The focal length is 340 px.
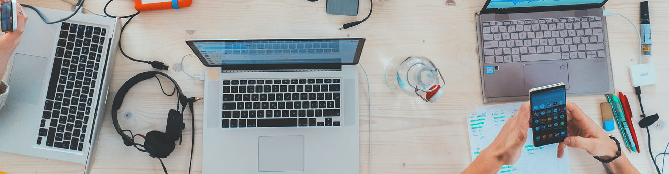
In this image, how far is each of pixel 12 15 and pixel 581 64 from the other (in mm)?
1354

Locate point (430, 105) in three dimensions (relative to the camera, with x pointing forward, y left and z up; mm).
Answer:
(904, -259, -51)

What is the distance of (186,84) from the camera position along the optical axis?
898 mm

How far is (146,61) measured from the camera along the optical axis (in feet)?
2.96

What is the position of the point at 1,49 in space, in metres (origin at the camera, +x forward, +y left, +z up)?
(0.73, 0.72, 0.08)

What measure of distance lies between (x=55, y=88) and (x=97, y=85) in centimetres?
10

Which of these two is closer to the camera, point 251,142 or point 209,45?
point 209,45

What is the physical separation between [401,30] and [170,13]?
0.64 metres

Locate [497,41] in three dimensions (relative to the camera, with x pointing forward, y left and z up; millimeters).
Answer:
(896, -432, 121)

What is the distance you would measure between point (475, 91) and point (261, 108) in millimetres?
567

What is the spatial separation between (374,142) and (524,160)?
390mm

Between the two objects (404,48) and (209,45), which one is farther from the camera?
(404,48)

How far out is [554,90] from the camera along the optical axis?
78 centimetres

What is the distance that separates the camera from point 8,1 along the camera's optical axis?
72 centimetres

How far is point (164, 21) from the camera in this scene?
92 centimetres

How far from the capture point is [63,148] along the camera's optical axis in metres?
0.81

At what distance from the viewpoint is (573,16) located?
0.90 m

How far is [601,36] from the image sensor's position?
0.90 meters

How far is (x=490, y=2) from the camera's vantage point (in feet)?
2.84

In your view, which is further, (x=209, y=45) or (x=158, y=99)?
(x=158, y=99)

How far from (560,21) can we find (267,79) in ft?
2.59
